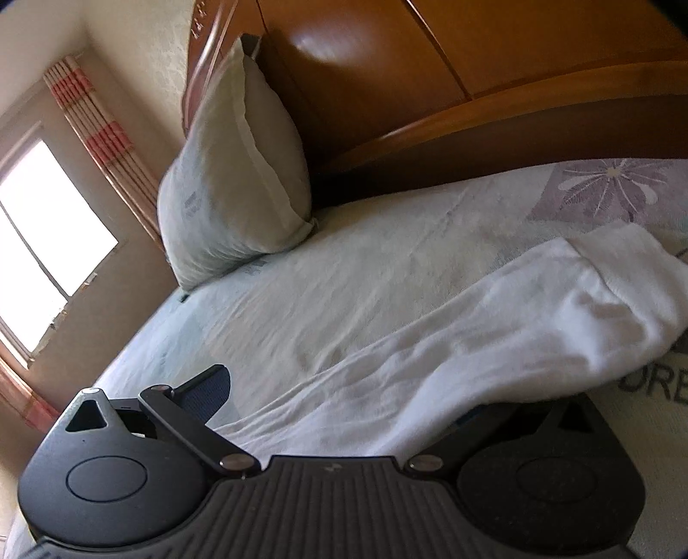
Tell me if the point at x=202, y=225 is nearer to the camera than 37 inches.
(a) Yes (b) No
(a)
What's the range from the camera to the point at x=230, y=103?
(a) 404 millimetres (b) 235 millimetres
(a)
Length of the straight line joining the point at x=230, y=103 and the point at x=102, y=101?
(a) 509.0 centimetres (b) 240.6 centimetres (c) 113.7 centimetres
(b)
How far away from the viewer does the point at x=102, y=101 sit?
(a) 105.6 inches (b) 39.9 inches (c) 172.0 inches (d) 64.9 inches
(d)
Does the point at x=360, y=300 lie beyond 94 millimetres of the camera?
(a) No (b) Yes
(b)
